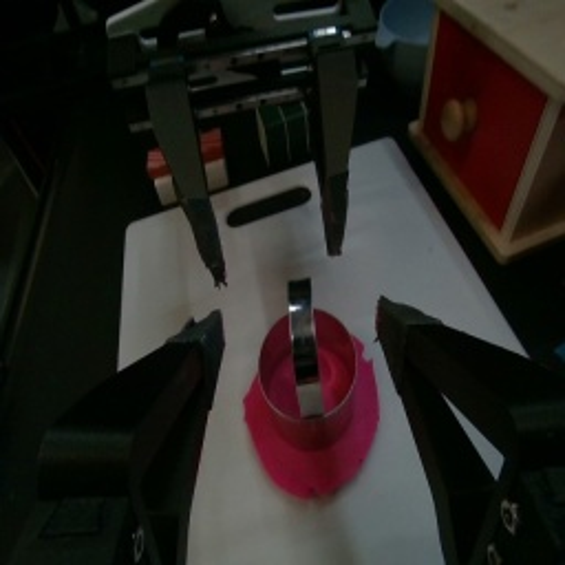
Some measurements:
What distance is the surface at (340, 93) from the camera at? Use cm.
about 17.6 cm

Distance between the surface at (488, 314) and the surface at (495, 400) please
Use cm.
about 19.3 cm

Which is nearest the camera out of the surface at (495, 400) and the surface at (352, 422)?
the surface at (495, 400)

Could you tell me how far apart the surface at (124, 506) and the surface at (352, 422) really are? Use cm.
about 16.5 cm

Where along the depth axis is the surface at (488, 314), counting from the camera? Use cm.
about 24.2 cm

